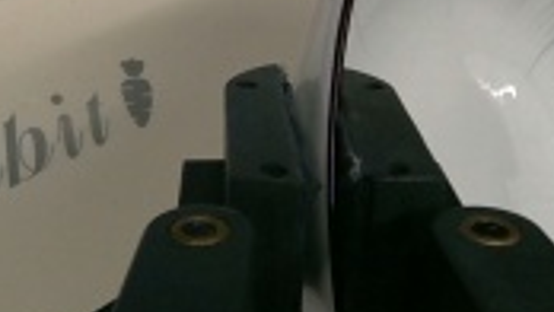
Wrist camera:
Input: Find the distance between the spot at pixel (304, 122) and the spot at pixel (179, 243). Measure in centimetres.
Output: ~3.6 cm
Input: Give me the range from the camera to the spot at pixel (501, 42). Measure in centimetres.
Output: About 19.3 cm.
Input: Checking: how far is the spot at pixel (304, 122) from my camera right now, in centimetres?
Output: The camera is 10.4 cm from the spot at pixel (304, 122).
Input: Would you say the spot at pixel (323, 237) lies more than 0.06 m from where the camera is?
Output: yes
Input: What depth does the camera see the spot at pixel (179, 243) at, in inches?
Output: 2.9 in.
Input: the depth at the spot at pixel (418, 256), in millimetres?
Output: Close to 81 mm.
